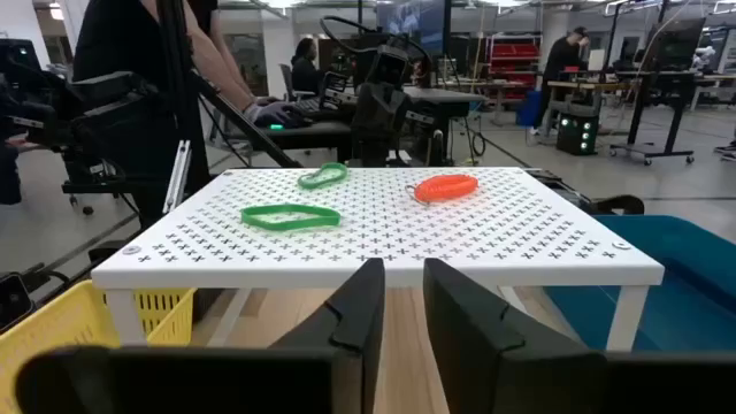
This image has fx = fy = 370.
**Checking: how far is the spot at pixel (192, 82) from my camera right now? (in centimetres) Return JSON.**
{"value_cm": 71.5}

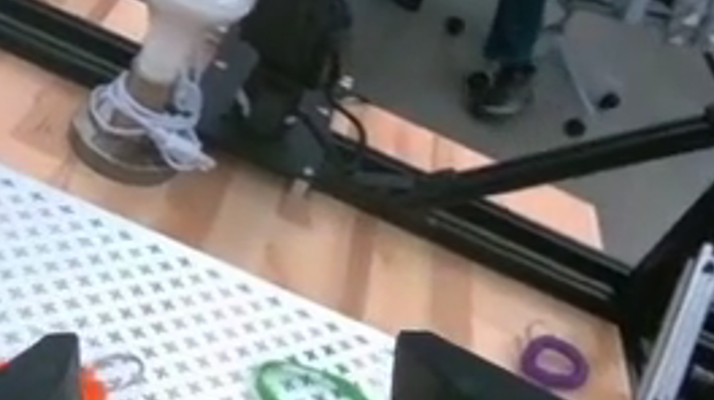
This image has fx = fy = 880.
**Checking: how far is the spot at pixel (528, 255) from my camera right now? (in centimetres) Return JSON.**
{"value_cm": 82.7}

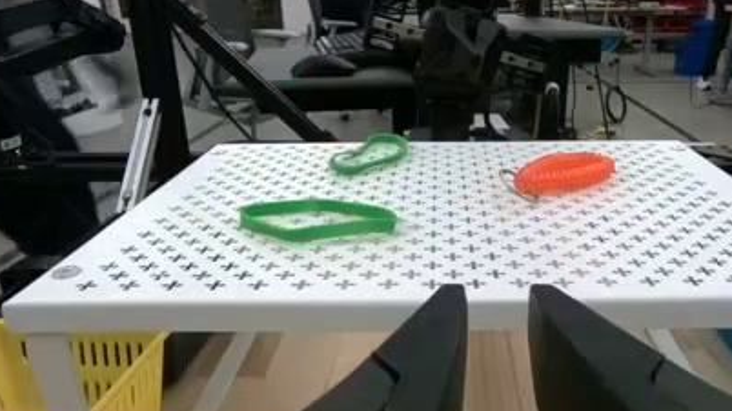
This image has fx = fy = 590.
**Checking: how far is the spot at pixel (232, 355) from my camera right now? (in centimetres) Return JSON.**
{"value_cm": 40.8}

